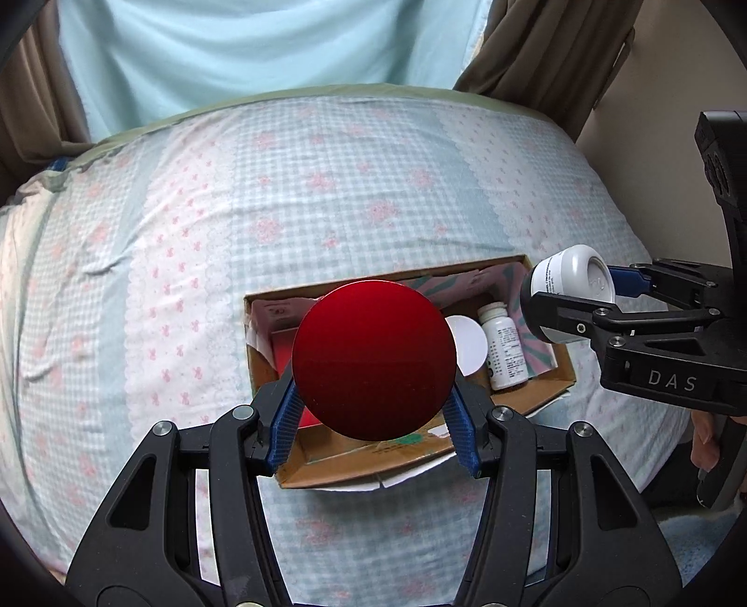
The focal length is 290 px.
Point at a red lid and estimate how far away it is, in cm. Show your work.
Position in the image: (374, 360)
Opposite edges: (294, 381), (454, 339)
Size in pixels = sqrt((454 - 294)^2 + (381 - 339)^2) = 165 px
True size ≈ 5.2 cm
Depth = focal length * true size / size in pixels = 290 * 5.2 / 165 = 9.1 cm
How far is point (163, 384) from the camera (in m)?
0.272
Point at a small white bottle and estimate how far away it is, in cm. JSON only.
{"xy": [503, 348], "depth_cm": 31.4}
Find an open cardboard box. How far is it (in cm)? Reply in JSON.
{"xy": [327, 467], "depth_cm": 22.3}
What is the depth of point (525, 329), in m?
0.322
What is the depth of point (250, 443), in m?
0.068
